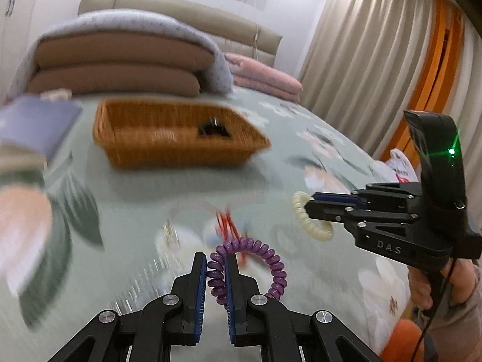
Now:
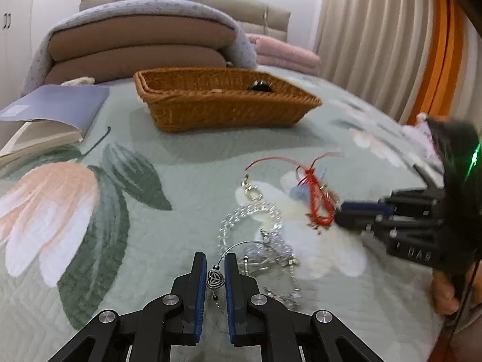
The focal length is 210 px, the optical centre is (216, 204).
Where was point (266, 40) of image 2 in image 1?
[250, 62]
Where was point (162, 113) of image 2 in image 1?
[111, 155]
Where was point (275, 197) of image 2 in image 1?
[188, 243]
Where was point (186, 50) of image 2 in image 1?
[162, 72]
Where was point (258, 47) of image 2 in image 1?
[241, 69]
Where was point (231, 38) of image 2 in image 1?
[209, 63]
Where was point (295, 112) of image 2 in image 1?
[239, 155]
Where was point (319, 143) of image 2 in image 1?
[259, 185]
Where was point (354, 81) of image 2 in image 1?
[334, 110]
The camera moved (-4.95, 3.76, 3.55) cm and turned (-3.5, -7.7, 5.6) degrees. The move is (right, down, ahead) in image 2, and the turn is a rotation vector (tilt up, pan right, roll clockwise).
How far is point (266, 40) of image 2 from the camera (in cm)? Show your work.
Match in image 1: (250, 62)
Lens distortion: too large to triangulate
Depth ≈ 104.5 cm
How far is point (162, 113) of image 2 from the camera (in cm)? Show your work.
Match in image 1: (111, 155)
Lens distortion: too large to triangulate
Depth ≈ 23.0 cm
